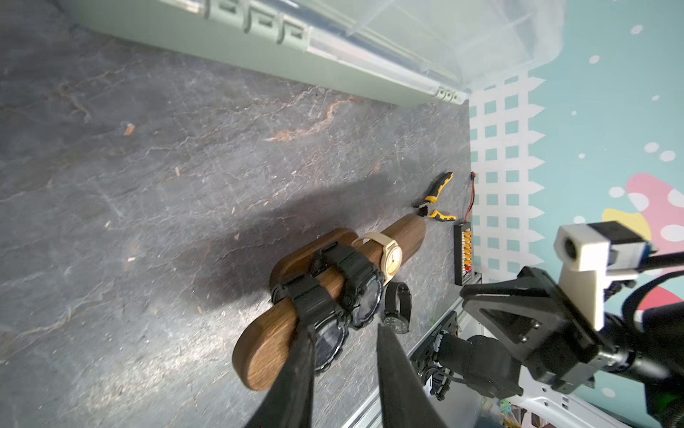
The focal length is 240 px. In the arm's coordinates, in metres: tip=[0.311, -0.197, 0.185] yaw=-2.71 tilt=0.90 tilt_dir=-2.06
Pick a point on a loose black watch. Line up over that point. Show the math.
Loose black watch: at (398, 307)
Going straight down, the gripper lands at: (212, 271)
Error right in the image ≈ 0.272 m
Error up in the image ≈ -0.096 m
Image right, in the arm's axes = (cos(yaw), sin(yaw)) = (cos(-2.71), sin(-2.71)) = (-0.908, -0.418)
Image up, in the arm's axes = (-sin(yaw), cos(yaw)) = (0.418, -0.908)
Move = error right * image right + error up * image up = 0.272 * (-0.908, -0.418) + (-0.096) * (0.418, -0.908) = (-0.287, -0.027) m
Target = tip + move = (0.311, -0.197) + (-0.287, -0.027) = (0.024, -0.224) m
Distance to move = sqrt((-0.287)^2 + (-0.027)^2) = 0.288 m
Already lined up (within 0.02 m)? 0.288 >= 0.02, so no
